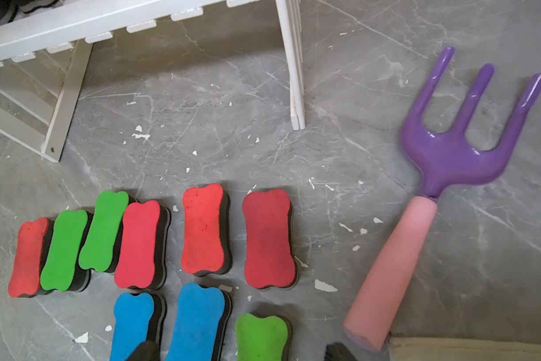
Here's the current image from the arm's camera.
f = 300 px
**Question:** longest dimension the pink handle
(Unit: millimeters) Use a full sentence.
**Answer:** The maximum extent of the pink handle is roughly 104 millimeters.

